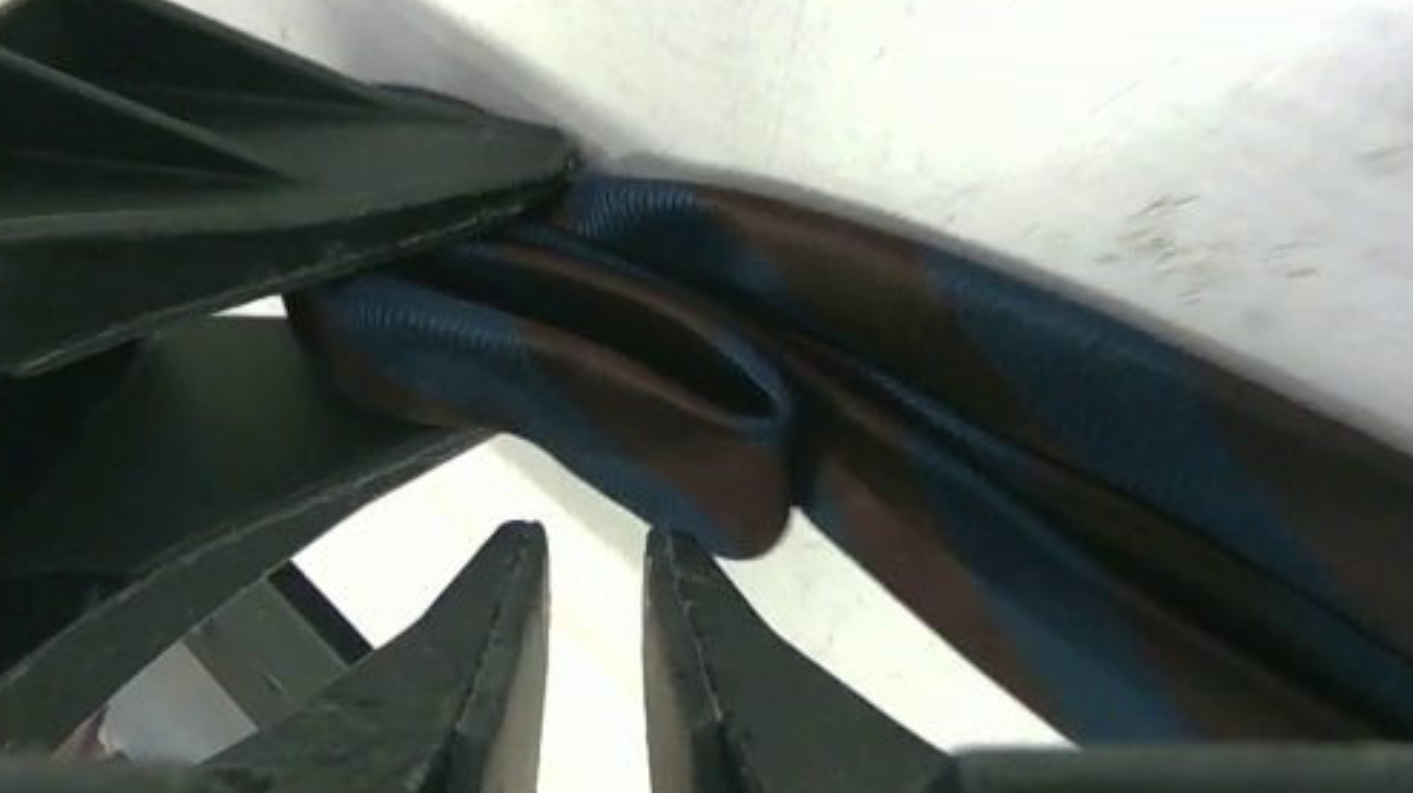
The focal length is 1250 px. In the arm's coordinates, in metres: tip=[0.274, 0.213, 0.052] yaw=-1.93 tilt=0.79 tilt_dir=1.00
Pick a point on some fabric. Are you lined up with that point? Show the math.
Fabric: pixel (1187, 558)
Spot straight below the gripper: (707, 463)
Offset right in the image ≈ 0.055 m
Offset up in the image ≈ 0.016 m (measured parallel to the ground, though from here the point appears below the landing spot)
Image right, in the arm's axes = (cos(yaw), sin(yaw)) = (cos(-1.93), sin(-1.93)) = (-0.352, -0.936)
Image up, in the arm's axes = (-sin(yaw), cos(yaw)) = (0.936, -0.352)
Move = offset right × image right + offset up × image up = 0.055 × (-0.352, -0.936) + 0.016 × (0.936, -0.352) = (-0.004, -0.057) m
Goal = tip + move = (0.274, 0.213) + (-0.004, -0.057) = (0.270, 0.156) m
Distance to move = √((-0.004)² + (-0.057)²) = 0.057 m
Lined up (within 0.02 m)? 0.057 ≥ 0.02, so no
